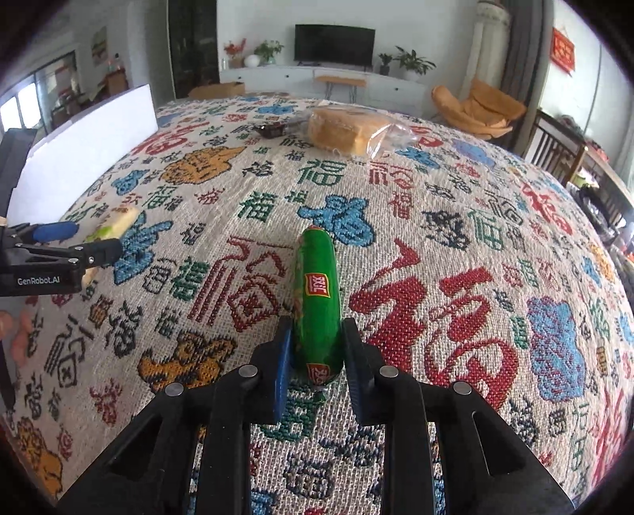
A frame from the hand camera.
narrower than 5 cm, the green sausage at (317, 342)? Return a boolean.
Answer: true
